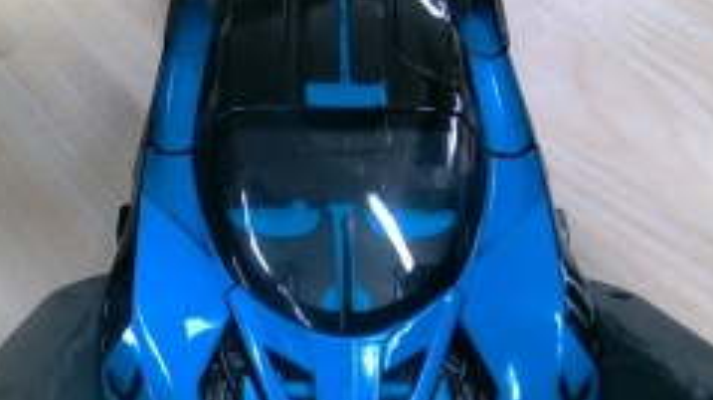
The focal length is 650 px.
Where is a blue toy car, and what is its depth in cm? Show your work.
Location: (353, 380)
Opposite edges: (114, 267), (574, 267)
Size in the image = 574 − 114 = 460 px
Real size ≈ 5.7 cm
Depth = focal length × real size / size in the image = 650 × 5.7 / 460 = 8.1 cm
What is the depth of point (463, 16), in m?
0.114
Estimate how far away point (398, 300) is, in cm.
8.9
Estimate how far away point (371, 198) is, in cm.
9.3
